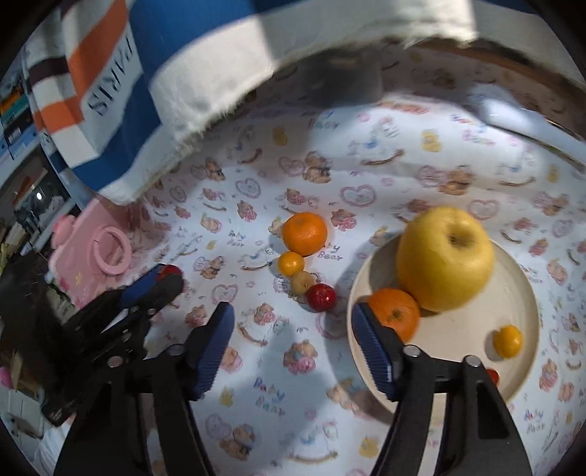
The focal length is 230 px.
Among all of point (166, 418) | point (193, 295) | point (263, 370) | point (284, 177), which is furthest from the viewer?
point (193, 295)

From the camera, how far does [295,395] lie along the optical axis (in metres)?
0.159

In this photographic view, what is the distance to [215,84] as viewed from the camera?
9.6 centimetres

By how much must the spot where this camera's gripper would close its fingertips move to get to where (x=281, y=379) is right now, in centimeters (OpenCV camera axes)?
(-1.1, 7.9, 4.2)

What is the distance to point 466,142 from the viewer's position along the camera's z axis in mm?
122

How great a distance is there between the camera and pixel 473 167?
13.2cm

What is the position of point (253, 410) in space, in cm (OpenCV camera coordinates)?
(-3.4, 14.2, 15.6)

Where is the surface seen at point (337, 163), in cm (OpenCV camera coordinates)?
(4.0, -7.5, 19.1)

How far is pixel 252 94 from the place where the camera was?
0.897 feet

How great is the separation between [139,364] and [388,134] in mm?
211

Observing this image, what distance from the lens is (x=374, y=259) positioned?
0.202 m

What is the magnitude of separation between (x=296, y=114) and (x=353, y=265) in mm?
164

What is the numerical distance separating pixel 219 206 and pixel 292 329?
0.681 ft

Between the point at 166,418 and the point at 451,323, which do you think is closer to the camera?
the point at 166,418

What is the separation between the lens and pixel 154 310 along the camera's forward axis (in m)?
0.141

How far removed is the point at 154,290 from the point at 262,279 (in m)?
0.128

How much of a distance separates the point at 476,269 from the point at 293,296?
6.77 inches

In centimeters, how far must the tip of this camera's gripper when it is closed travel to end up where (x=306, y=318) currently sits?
8.5

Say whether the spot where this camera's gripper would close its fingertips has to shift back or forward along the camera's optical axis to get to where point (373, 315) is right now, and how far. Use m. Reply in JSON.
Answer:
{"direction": "back", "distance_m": 0.031}

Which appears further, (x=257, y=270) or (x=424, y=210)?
(x=257, y=270)

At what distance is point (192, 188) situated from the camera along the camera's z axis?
294mm

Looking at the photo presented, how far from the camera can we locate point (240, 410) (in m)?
0.157

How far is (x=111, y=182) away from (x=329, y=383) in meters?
0.380

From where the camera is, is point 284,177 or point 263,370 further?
point 284,177

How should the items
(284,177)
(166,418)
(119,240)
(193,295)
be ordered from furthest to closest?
(119,240) > (193,295) > (284,177) > (166,418)

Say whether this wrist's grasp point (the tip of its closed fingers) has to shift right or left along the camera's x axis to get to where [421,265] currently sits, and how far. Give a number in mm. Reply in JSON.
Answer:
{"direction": "right", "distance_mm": 90}

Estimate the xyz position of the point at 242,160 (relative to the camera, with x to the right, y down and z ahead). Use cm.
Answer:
(-5.5, -9.4, 22.8)
